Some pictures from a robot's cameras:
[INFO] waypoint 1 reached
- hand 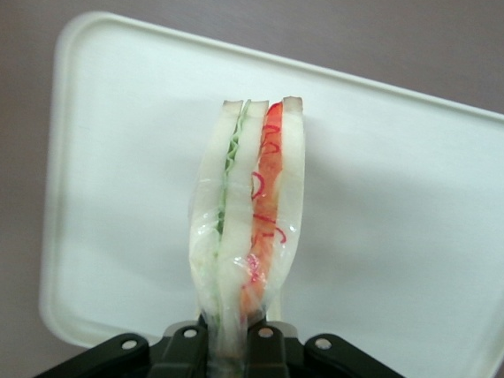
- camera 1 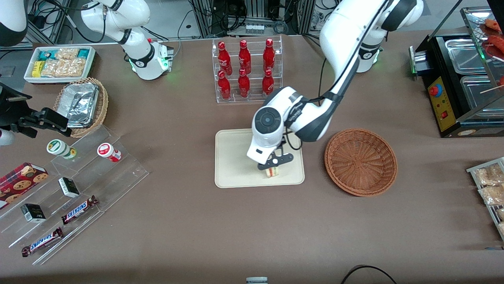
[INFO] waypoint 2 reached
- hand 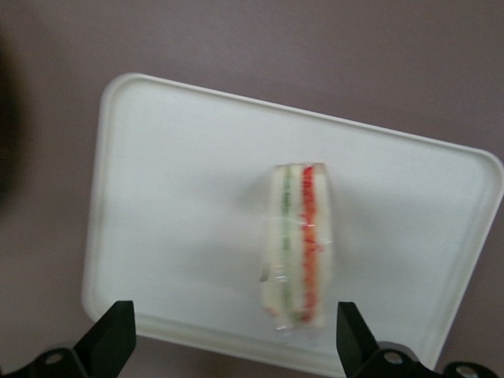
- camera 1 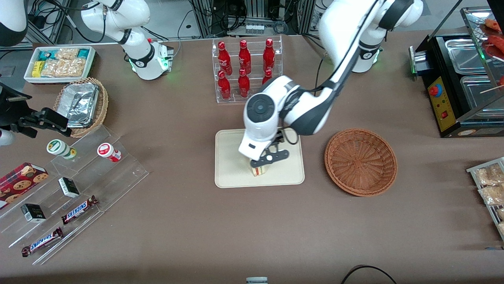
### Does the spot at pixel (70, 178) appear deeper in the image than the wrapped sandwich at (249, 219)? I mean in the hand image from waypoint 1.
yes

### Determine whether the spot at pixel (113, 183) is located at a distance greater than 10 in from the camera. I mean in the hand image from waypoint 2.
yes

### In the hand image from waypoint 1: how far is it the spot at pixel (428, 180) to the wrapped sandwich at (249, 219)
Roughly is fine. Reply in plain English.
roughly 7 in

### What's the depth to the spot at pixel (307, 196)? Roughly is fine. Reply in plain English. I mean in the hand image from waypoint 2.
12 in or so.

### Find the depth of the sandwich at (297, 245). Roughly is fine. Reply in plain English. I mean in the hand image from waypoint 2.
Estimated at 11 in.

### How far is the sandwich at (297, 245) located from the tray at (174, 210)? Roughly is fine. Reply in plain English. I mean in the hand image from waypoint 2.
About 5 in.

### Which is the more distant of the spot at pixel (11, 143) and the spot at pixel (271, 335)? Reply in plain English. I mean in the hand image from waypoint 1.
I'd go with the spot at pixel (11, 143).

